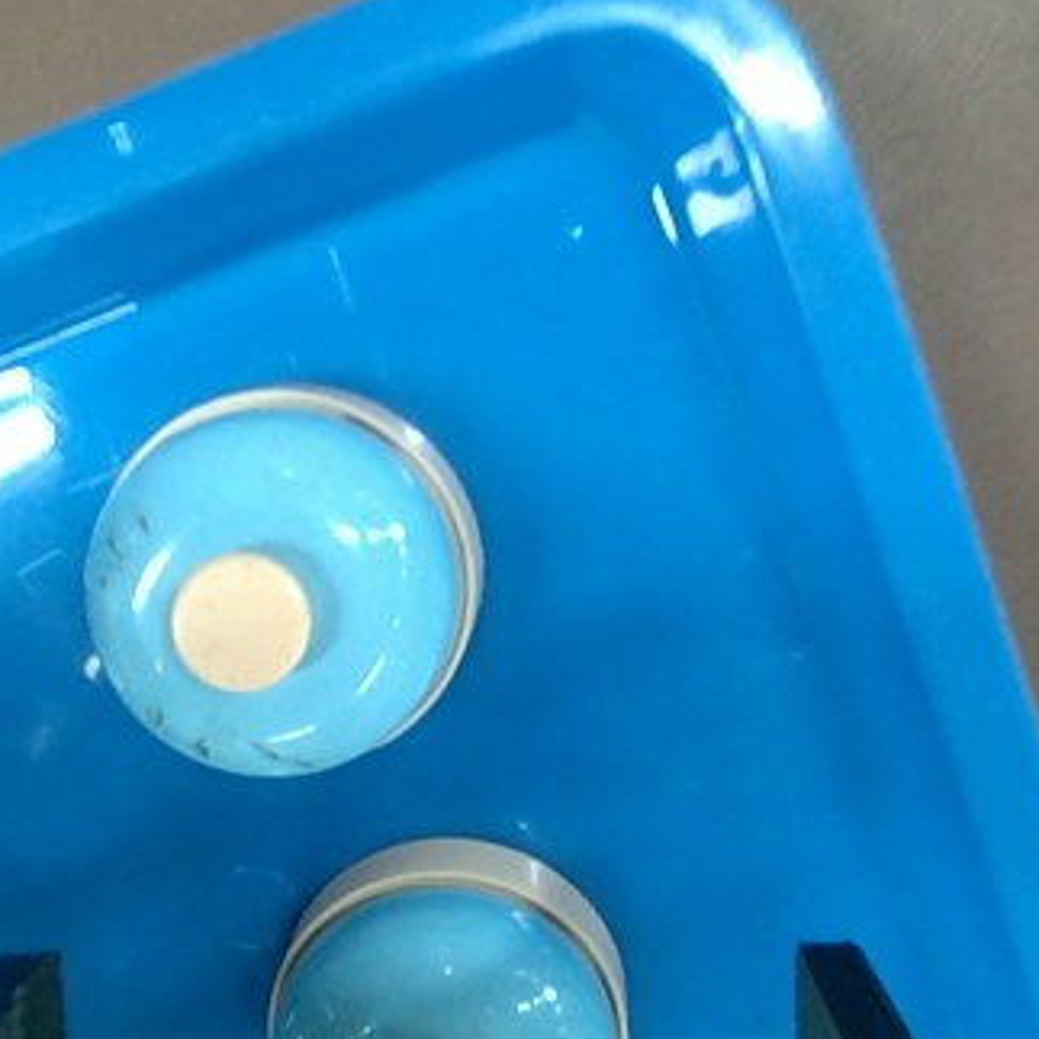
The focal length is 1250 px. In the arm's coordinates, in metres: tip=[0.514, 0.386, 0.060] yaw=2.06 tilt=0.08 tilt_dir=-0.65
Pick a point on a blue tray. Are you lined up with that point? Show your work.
Blue tray: at (538, 204)
Spot straight below the gripper: (476, 790)
Gap right in the picture ≈ 0.013 m
Gap up in the picture ≈ 0.103 m
Picture right, in the arm's axes = (cos(yaw), sin(yaw)) = (cos(2.06), sin(2.06)) = (-0.470, 0.883)
Picture up, in the arm's axes = (-sin(yaw), cos(yaw)) = (-0.883, -0.470)
Move = gap right × picture right + gap up × picture up = 0.013 × (-0.470, 0.883) + 0.103 × (-0.883, -0.470) = (-0.097, -0.037) m
Target = tip + move = (0.514, 0.386) + (-0.097, -0.037) = (0.417, 0.349) m
Length of the move = √((-0.097)² + (-0.037)²) = 0.104 m
Lined up (within 0.02 m)? 0.104 ≥ 0.02, so no
